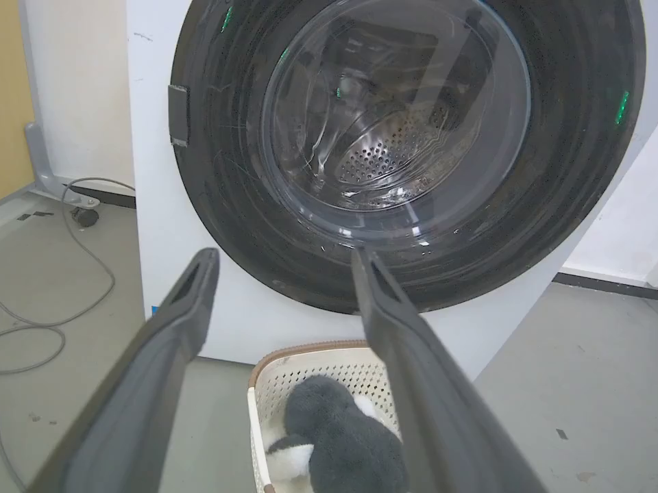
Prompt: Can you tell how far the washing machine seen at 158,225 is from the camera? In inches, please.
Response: I'd say 18 inches.

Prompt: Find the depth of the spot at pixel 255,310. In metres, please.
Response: About 0.55 metres from the camera.

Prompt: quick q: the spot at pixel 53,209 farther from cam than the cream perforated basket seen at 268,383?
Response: Yep

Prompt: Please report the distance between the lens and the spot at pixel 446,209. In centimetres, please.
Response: It's roughly 49 centimetres from the lens.

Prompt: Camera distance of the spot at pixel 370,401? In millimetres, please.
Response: Maybe 595 millimetres.

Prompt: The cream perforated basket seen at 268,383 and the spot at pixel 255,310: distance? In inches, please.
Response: Looks like 4 inches.

